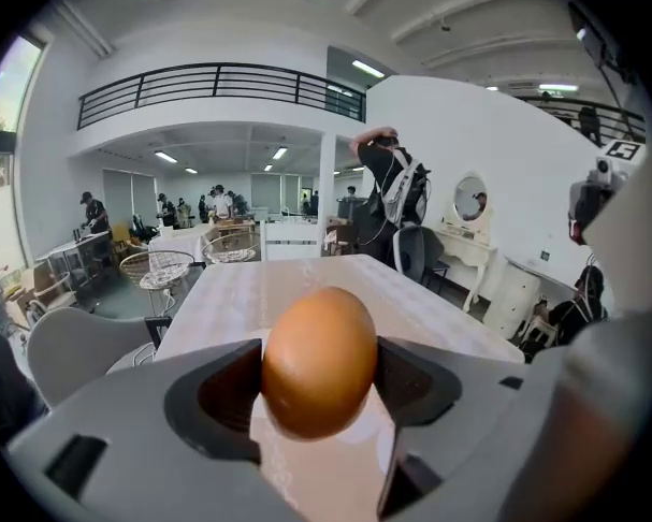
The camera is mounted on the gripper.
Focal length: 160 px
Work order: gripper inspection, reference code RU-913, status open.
(1) Point 349,230 from the egg at 320,360, distance?
Solution: My estimate is 7.2 ft.
(2) what is distance between point 391,214 and point 326,129
Solution: Straight line: 9.4 ft.
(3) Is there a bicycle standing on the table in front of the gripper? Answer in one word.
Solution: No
(4) Let me know the depth of point 213,167.
Solution: 14.5 ft.
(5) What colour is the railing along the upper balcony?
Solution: The railing is black.
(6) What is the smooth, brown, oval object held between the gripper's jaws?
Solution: It is an egg.
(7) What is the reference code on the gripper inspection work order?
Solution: The reference code is RU-913.
